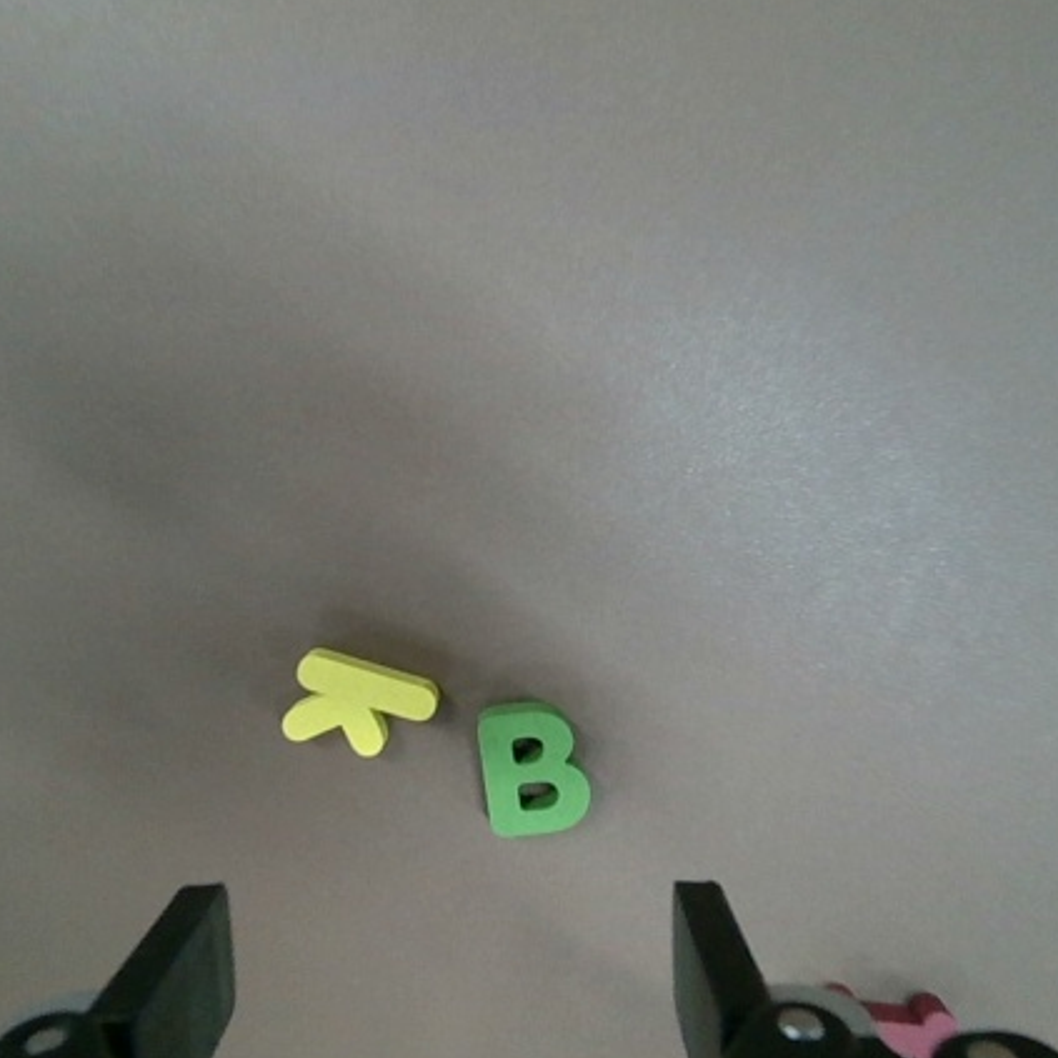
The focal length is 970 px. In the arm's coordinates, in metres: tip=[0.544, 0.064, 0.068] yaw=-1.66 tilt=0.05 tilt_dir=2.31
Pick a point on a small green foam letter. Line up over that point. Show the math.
Small green foam letter: pixel (536, 786)
Spot straight below the gripper: (477, 771)
Offset right in the picture ≈ 0.014 m
Offset up in the picture ≈ -0.006 m
Picture right, in the arm's axes = (cos(yaw), sin(yaw)) = (cos(-1.66), sin(-1.66)) = (-0.089, -0.996)
Picture up, in the arm's axes = (-sin(yaw), cos(yaw)) = (0.996, -0.089)
Move = offset right × picture right + offset up × picture up = 0.014 × (-0.089, -0.996) + (-0.006) × (0.996, -0.089) = (-0.007, -0.013) m
New position = tip + move = (0.544, 0.064) + (-0.007, -0.013) = (0.537, 0.051) m
Length of the move = √((-0.007)² + (-0.013)²) = 0.015 m
Lined up before moving (within 0.02 m)? 0.015 < 0.02, so yes
